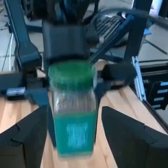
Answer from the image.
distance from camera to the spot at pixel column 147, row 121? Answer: 45 centimetres
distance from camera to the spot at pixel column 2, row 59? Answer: 244 centimetres
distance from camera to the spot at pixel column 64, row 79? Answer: 13 centimetres
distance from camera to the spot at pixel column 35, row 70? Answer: 48 centimetres
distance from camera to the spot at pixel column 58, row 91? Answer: 13 centimetres
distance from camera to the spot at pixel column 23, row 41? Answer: 44 centimetres
